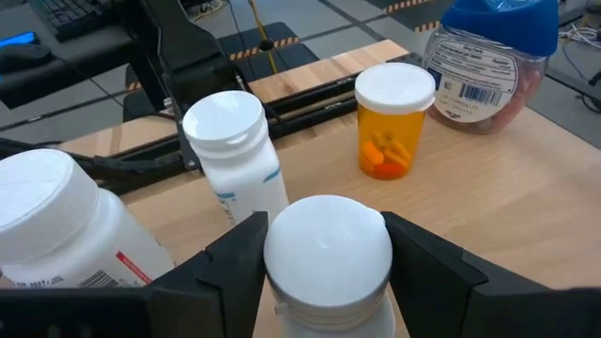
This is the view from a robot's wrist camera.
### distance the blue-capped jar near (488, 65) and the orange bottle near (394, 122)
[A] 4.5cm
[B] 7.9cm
[B]

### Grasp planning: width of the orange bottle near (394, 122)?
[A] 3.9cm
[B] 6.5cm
[A]

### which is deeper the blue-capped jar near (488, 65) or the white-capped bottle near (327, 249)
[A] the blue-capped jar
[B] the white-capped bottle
[A]

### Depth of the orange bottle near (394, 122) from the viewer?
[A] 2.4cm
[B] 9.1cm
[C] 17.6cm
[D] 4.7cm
[C]

